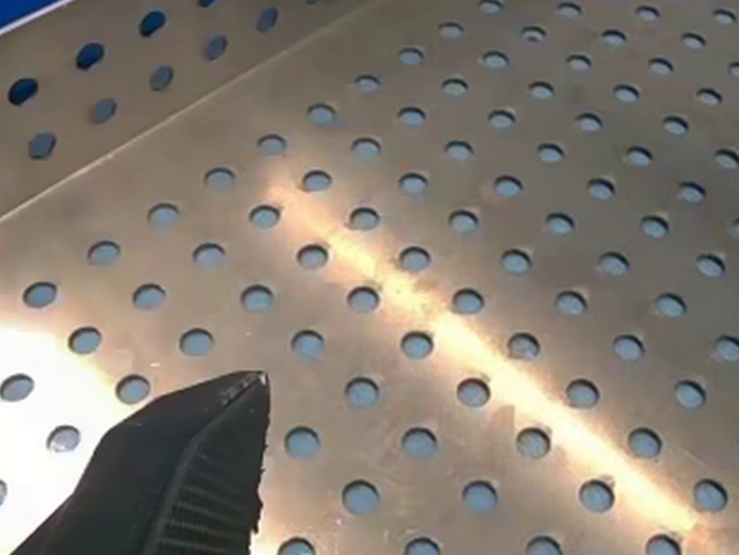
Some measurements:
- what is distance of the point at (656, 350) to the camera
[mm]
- 203mm.
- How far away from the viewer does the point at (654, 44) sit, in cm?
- 26.3cm.
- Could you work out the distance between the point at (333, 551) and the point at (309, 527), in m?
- 0.007m.
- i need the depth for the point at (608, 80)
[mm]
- 254mm.
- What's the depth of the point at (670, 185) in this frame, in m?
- 0.233m.
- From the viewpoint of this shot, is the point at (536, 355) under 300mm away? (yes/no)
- Yes.
